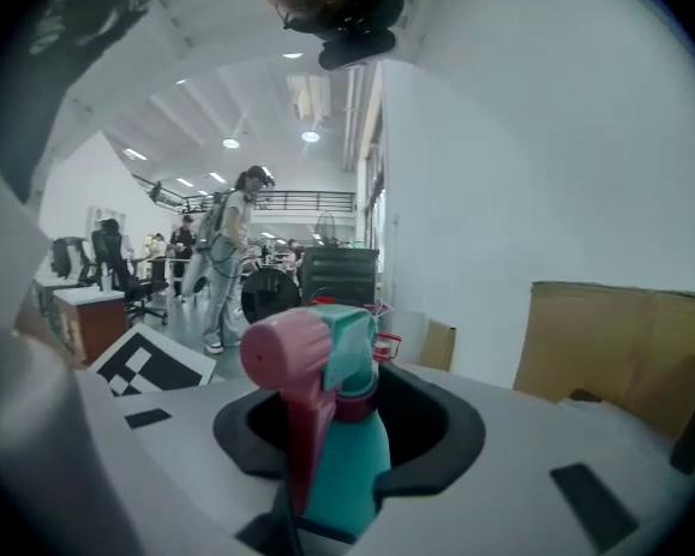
spatial distance the surface at column 213, row 308 to the surface at column 303, row 300 ... 0.805 m
measured depth of the surface at column 393, row 189 ... 1.784 m
measured depth of the surface at column 486, row 374 ... 0.515 m
camera distance the surface at column 390, row 148 minus the surface at column 439, row 141 ... 1.017 m
larger camera distance the surface at column 303, row 300 or the surface at column 439, row 338 ... The surface at column 303, row 300
range to the surface at column 213, row 308 ... 1.279 m
measured distance the surface at column 393, row 189 to the surface at column 486, row 374 ... 1.811 m
